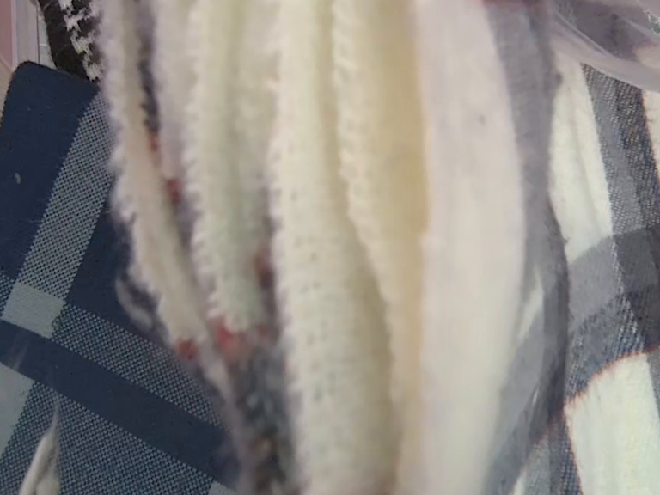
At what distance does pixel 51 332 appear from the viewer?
13.10 inches

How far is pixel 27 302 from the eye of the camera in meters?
0.335

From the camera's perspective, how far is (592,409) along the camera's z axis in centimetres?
21.4

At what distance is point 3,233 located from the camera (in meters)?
0.338

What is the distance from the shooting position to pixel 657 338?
218mm

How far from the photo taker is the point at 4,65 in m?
0.533

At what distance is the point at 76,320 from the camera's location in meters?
0.330

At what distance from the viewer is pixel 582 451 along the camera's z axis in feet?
0.697
